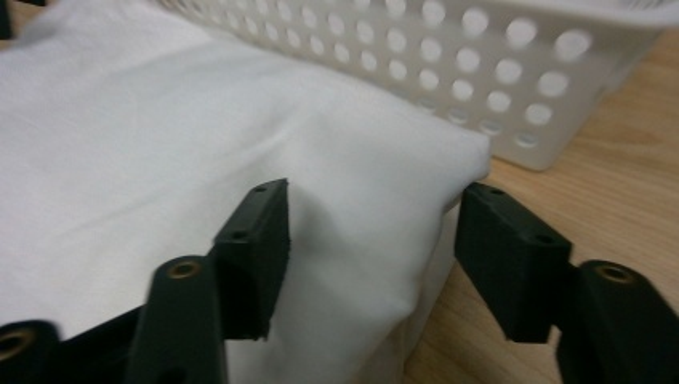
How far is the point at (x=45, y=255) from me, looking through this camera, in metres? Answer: The depth is 0.162m.
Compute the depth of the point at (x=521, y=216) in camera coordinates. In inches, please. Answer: Close to 3.1in.
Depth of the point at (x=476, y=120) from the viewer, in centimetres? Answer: Approximately 15.2cm.
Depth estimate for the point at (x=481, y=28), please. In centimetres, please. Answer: I'd estimate 11.3cm.
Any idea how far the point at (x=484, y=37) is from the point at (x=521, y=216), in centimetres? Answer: My estimate is 6.8cm.
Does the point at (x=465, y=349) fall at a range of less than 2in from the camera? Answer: No
